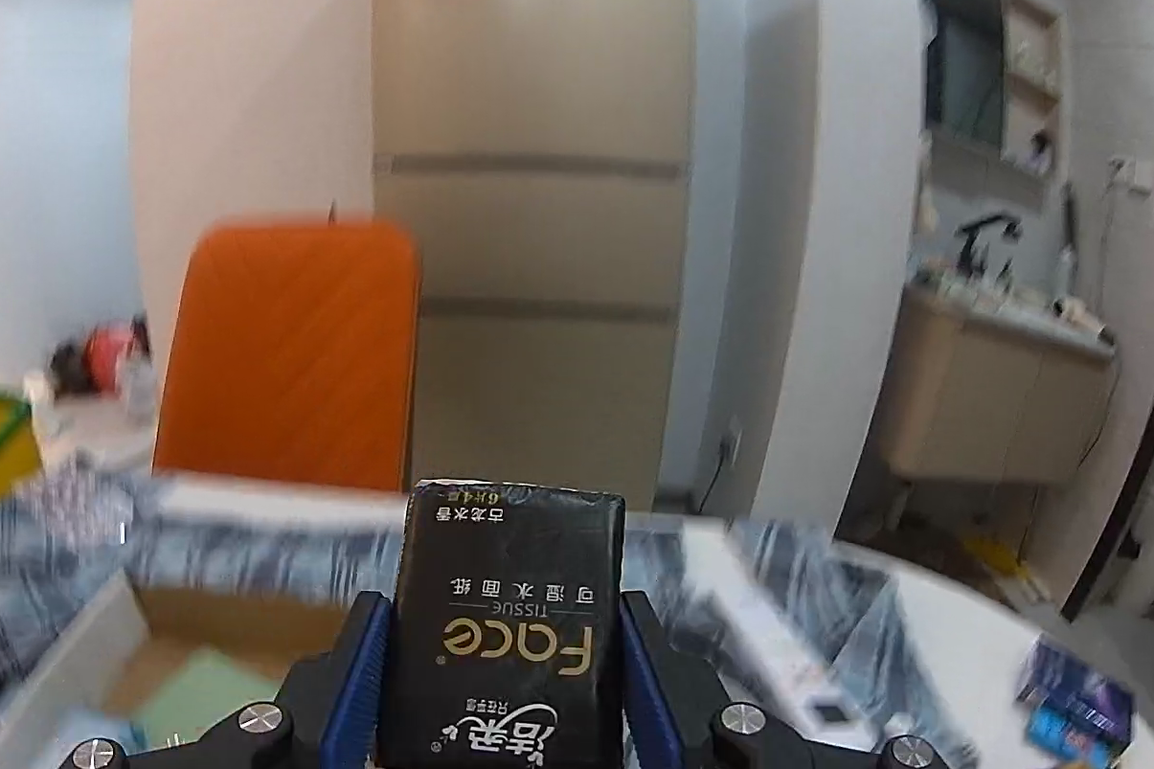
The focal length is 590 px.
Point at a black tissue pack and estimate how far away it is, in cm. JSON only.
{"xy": [500, 683], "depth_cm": 10.2}
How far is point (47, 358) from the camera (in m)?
2.350
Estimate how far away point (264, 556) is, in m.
0.347
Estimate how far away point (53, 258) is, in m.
2.216
